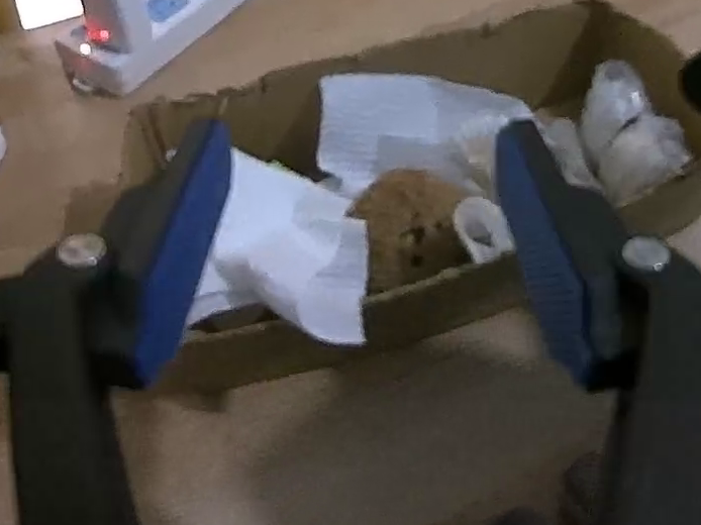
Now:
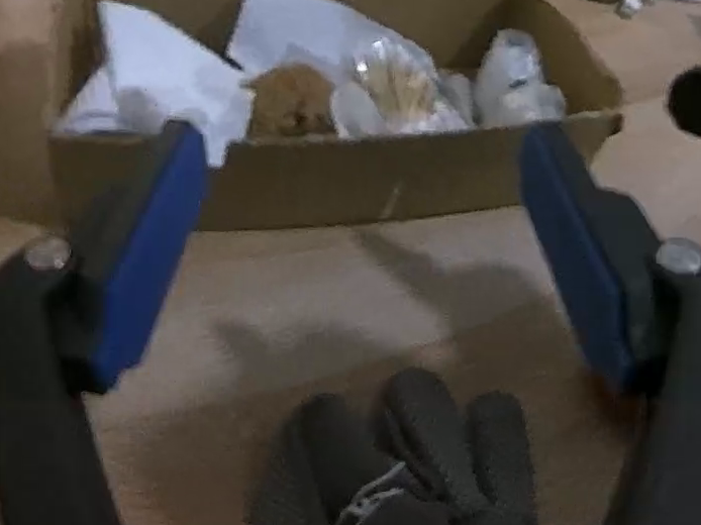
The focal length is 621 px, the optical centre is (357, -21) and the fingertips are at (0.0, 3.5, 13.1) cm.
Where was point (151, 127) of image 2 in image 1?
[263, 291]
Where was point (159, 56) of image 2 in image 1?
[251, 203]
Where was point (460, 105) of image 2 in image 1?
[571, 155]
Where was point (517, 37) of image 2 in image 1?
[616, 69]
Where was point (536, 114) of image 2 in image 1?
[659, 154]
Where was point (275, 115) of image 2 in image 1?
[392, 239]
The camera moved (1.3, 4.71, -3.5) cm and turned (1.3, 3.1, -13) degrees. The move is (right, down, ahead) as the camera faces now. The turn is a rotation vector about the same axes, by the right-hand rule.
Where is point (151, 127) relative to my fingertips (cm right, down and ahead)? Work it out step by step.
Same point in image 1: (263, 291)
Lens distortion: too large to triangulate
Depth ≈ 21.9 cm
Right of the camera ≈ -7.7 cm
Down from the camera ≈ 5.6 cm
Offset = (right, down, depth) - fingertips = (-7.7, 5.6, 21.9) - (0.0, 3.5, 13.1) = (-7.7, 2.1, 8.8) cm
Would the fingertips close on that exact spot? no
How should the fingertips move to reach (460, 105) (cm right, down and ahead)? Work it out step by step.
Same point in image 1: (571, 155)
Lens distortion: too large to triangulate
Depth ≈ 32.2 cm
Right of the camera ≈ 5.4 cm
Down from the camera ≈ 6.7 cm
Offset = (right, down, depth) - fingertips = (5.4, 6.7, 32.2) - (0.0, 3.5, 13.1) = (5.4, 3.2, 19.1) cm
Would the fingertips close on that exact spot? no
